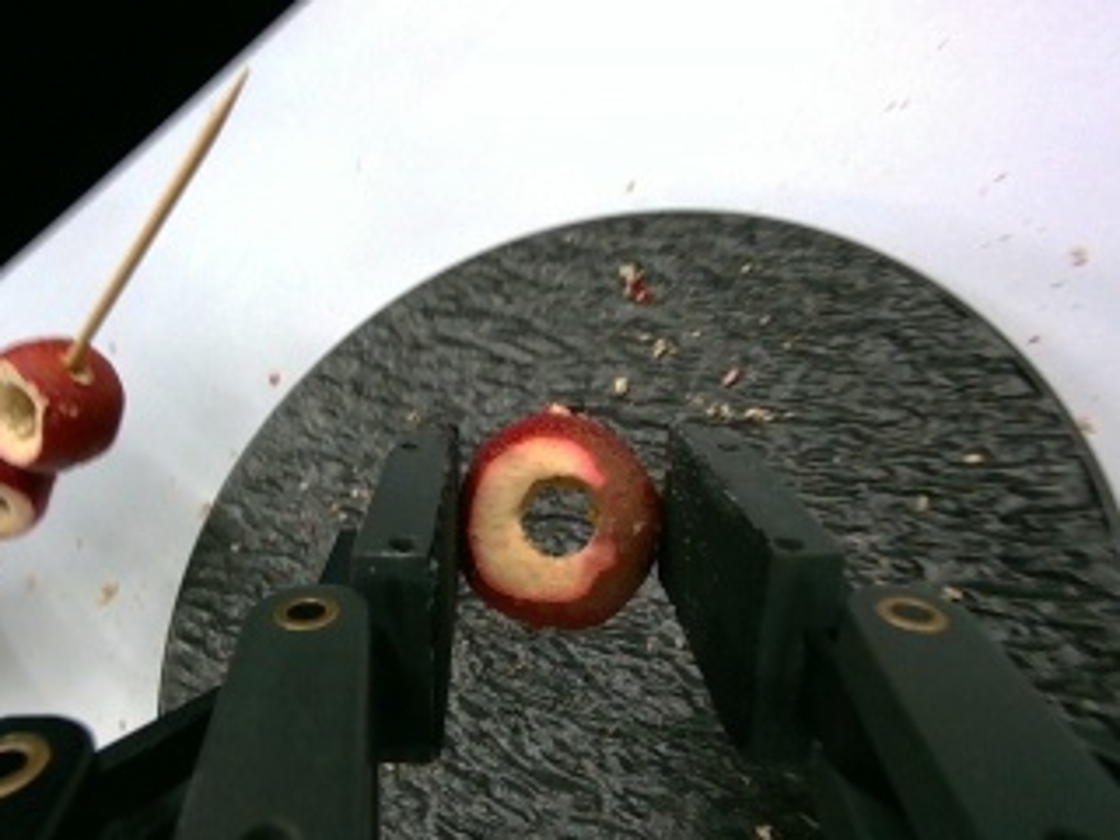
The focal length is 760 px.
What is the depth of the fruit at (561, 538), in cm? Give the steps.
Real span ≈ 2.9 cm
Edge pixels: (561, 411), (561, 624)
Span in pixels = 624 - 411 = 213 px
Depth = focal length * real span / span in pixels = 760 * 2.9 / 213 = 10.3 cm
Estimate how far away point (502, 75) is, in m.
0.340
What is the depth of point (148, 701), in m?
0.219
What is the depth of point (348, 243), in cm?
31.3
